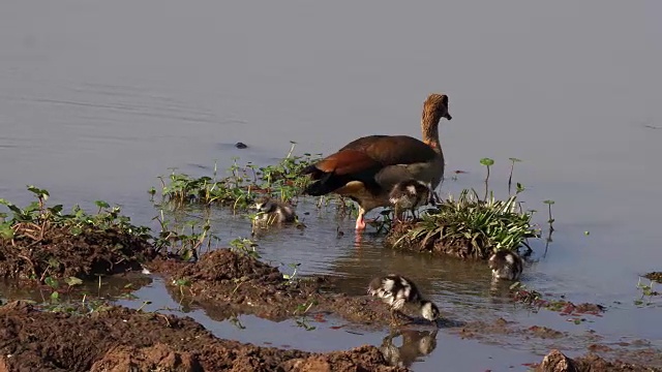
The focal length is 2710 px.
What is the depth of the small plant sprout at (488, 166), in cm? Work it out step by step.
Opposite edges: (482, 158), (487, 199)
Physical size ≈ 31.9 cm
Size in pixels = √((487 − 482)² + (199 − 158)²) = 41 px
Depth = focal length × physical size ÷ size in pixels = 2710 × 31.9 ÷ 41 = 2108.5 cm
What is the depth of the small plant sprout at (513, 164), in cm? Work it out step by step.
Opposite edges: (511, 157), (510, 195)
Physical size ≈ 33.2 cm
Size in pixels = √((511 − 510)² + (195 − 157)²) = 38 px
Depth = focal length × physical size ÷ size in pixels = 2710 × 33.2 ÷ 38 = 2367.7 cm
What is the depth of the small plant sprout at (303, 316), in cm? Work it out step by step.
Opposite edges: (306, 302), (306, 330)
Physical size ≈ 15.5 cm
Size in pixels = 330 − 302 = 28 px
Depth = focal length × physical size ÷ size in pixels = 2710 × 15.5 ÷ 28 = 1500.2 cm
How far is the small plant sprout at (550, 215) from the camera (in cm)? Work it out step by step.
Opposite edges: (546, 199), (552, 232)
Physical size ≈ 25.9 cm
Size in pixels = √((552 − 546)² + (232 − 199)²) = 34 px
Depth = focal length × physical size ÷ size in pixels = 2710 × 25.9 ÷ 34 = 2064.4 cm
